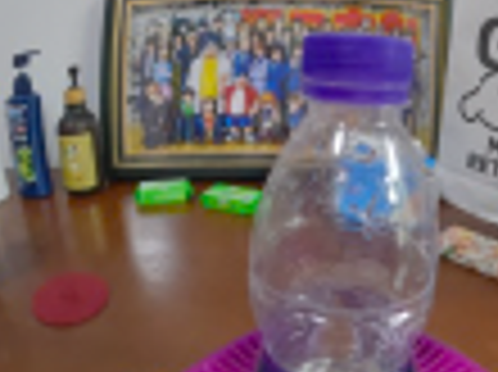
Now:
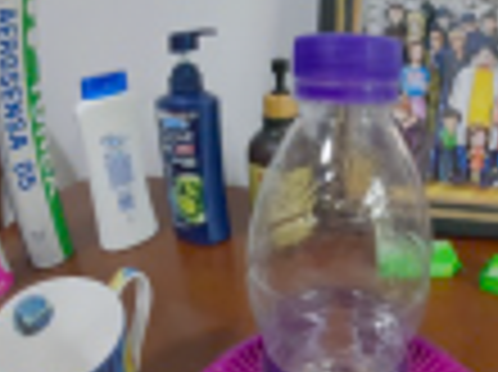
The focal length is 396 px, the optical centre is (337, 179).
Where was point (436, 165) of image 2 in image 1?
[183, 130]
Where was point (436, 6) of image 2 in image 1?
[179, 18]
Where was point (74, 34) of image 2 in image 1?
out of view
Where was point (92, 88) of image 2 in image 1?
out of view
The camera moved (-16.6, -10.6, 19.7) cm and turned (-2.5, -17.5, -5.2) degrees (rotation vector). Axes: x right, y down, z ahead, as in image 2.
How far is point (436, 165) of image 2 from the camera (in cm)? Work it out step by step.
Same point in image 1: (183, 130)
Lens distortion: too large to triangulate
Depth by eye ≈ 45.3 cm
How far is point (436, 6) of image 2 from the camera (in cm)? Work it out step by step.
Same point in image 1: (179, 18)
Lens distortion: too large to triangulate
Depth by eye ≈ 42.0 cm
